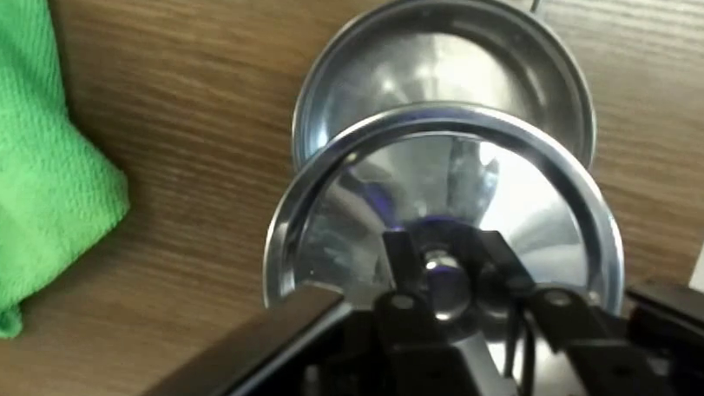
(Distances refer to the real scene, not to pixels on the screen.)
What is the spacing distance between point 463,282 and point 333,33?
12.2 centimetres

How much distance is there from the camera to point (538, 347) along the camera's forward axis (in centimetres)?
11.9

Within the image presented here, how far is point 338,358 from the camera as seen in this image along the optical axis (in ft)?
0.396

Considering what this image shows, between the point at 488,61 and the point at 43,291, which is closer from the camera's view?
the point at 488,61

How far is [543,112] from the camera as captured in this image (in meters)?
0.231

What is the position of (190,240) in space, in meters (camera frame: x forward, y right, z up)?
(0.254, -0.065, -0.017)

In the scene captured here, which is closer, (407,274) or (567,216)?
(407,274)

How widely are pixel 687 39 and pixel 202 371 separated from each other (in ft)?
0.695

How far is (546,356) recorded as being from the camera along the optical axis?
0.114m

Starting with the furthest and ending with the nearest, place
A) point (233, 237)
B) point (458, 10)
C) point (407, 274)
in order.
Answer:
point (233, 237) > point (458, 10) > point (407, 274)

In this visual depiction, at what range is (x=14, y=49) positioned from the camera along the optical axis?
0.777 ft

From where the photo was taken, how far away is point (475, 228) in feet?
0.573

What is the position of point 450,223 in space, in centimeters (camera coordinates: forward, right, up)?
(17.8, 2.8, -0.7)

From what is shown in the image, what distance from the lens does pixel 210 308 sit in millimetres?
257

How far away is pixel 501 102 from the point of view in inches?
9.16

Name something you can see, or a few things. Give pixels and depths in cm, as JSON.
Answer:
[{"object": "pot", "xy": [438, 57], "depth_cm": 23.2}]

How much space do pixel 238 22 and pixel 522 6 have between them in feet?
0.342

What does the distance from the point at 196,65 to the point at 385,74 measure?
0.073 m
